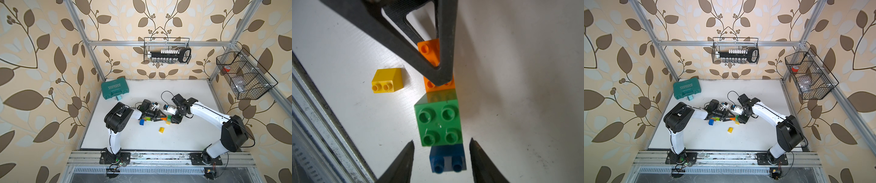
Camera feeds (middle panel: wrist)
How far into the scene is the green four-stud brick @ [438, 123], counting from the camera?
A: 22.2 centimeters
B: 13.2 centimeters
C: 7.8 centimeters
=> C
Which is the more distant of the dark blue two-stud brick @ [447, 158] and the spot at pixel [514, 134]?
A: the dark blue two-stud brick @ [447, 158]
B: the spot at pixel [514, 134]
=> B
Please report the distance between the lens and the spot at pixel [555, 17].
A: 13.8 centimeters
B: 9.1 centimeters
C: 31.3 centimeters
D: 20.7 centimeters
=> A
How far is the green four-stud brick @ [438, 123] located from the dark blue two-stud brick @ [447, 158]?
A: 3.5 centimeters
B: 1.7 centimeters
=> A
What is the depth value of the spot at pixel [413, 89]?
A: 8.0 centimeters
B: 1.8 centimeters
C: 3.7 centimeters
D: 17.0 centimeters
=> D
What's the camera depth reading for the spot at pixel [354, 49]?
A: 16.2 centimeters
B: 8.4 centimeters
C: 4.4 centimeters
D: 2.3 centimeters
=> A
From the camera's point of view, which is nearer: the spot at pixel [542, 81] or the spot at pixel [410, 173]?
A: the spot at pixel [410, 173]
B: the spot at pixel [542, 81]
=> A
